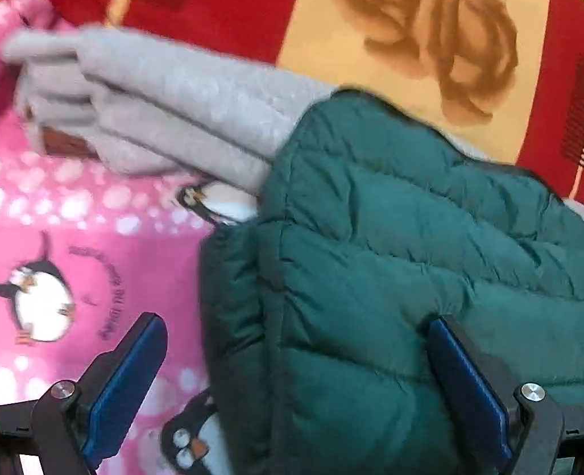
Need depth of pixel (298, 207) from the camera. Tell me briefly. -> The camera is 13.5 centimeters from pixel (298, 207).
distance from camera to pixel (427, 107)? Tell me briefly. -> That's 28.0 centimeters.
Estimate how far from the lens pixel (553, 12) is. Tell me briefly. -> Pixel (553, 12) sits about 24.9 centimeters away.
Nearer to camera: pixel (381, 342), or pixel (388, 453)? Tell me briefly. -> Pretty sure it's pixel (388, 453).
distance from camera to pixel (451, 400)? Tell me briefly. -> The camera is 9.2 centimeters from pixel (451, 400).
